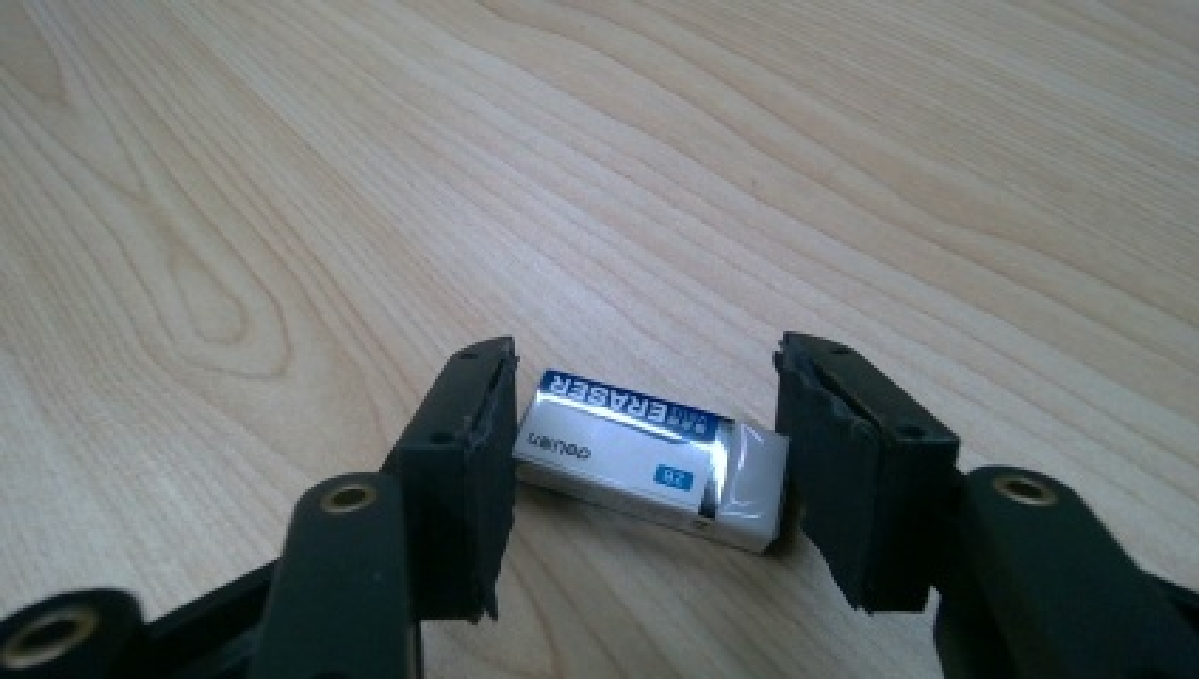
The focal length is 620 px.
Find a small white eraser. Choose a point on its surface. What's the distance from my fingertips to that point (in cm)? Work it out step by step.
Where the fingertips would meet: at (647, 375), depth ≈ 11.2 cm
Small white eraser: at (637, 451), depth ≈ 8.3 cm
Ahead = object depth − fingertip depth = 8.3 − 11.2 = -2.9 cm
Right of the fingertips ≈ -0.4 cm
Down from the fingertips ≈ 0.9 cm
Total distance = √(ahead² + right² + down²) = √((-2.9)² + (-0.4)² + 0.9²) = 3.1 cm
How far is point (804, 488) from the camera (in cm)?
8.3
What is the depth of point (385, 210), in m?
0.14
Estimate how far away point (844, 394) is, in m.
0.07
